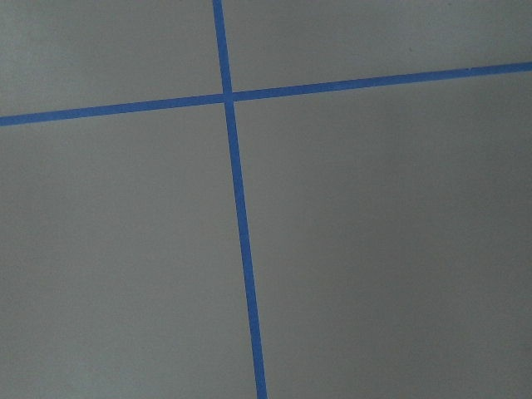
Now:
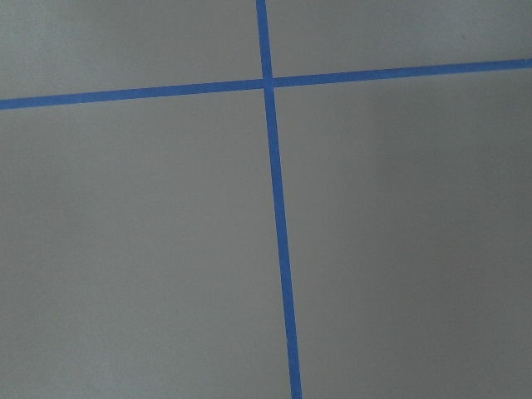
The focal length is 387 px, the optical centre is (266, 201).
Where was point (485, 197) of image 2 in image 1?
[432, 198]
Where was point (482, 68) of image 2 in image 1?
[428, 78]
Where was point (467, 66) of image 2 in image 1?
[414, 77]
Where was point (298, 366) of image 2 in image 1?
[262, 360]
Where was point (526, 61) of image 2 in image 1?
[469, 70]
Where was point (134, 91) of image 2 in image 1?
[102, 108]
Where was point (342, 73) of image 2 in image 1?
[297, 86]
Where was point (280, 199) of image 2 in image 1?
[242, 206]
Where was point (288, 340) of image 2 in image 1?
[252, 337]
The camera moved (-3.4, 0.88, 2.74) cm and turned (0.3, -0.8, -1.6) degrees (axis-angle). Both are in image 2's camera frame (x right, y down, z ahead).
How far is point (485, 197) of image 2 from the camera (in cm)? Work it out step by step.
In image 1: (432, 198)
Lens distortion: small
Corrected for the turn = (432, 198) rotated by (-0.3, 0.8, 1.6) degrees = (438, 205)
Parallax in x = 438 - 485 = -47 px
Pixels from centre = 438 - 266 = 172 px
Depth = (focal length · move right - pixels from centre · move ahead) / parallax = (387 · (-3.4) - 172 · 2.74) / (-47) = (-1315.8 - 471.28) / (-47) = -1787.08 / (-47) = 38.0 cm
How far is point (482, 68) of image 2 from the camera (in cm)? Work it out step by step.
In image 1: (428, 78)
Lens distortion: small
Corrected for the turn = (428, 78) rotated by (-0.3, 0.8, 1.6) degrees = (437, 84)
Parallax in x = 437 - 482 = -45 px
Pixels from centre = 437 - 266 = 171 px
Depth = (focal length · move right - pixels from centre · move ahead) / parallax = (387 · (-3.4) - 171 · 2.74) / (-45) = (-1315.8 - 468.54) / (-45) = -1784.34 / (-45) = 39.7 cm
